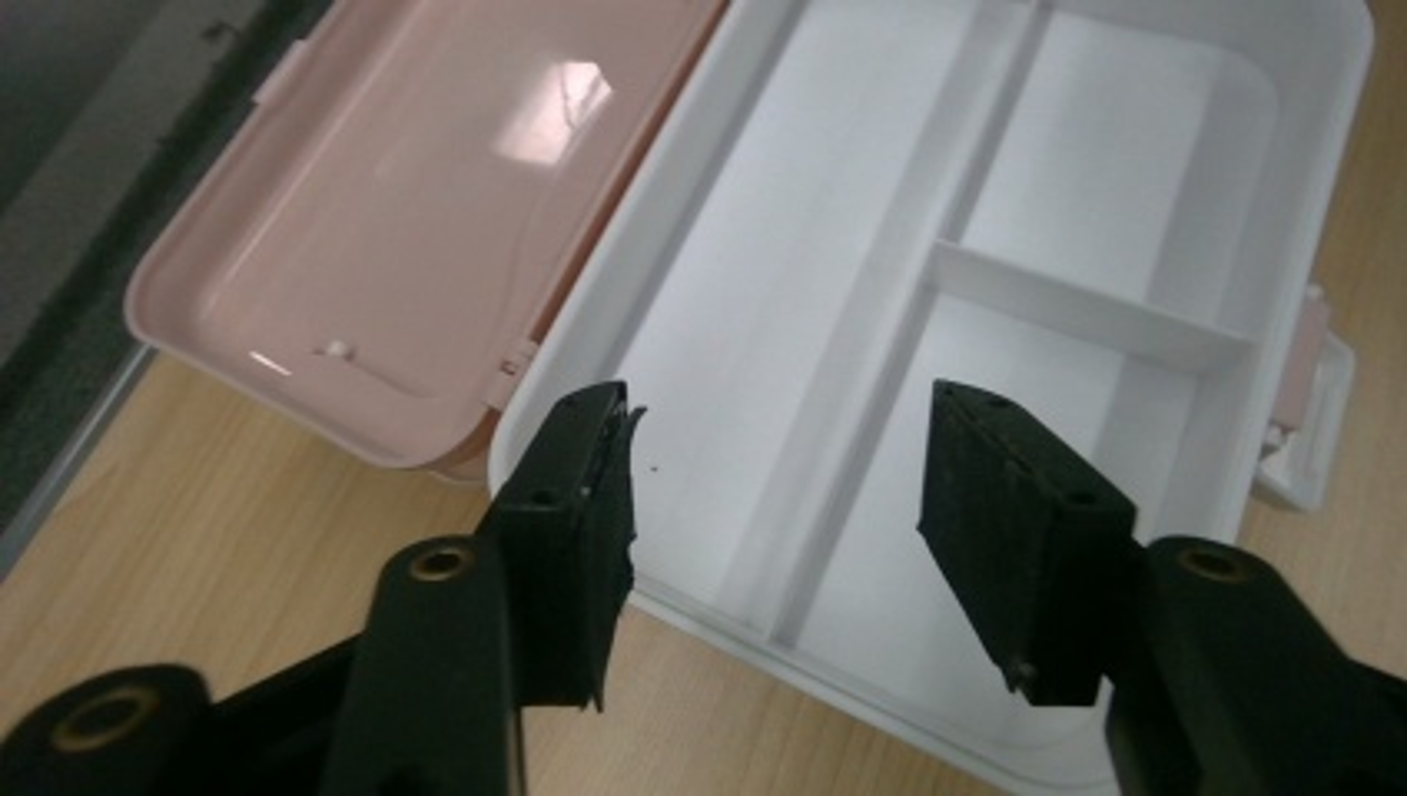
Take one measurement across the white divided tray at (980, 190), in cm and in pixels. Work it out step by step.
True span ≈ 15.9 cm
Edges: (661, 138), (1262, 435)
Span in the image = √((1262 - 661)² + (435 - 138)²) = 670 px
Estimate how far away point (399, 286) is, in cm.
24.0
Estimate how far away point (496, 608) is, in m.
0.06
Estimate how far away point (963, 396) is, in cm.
9.5
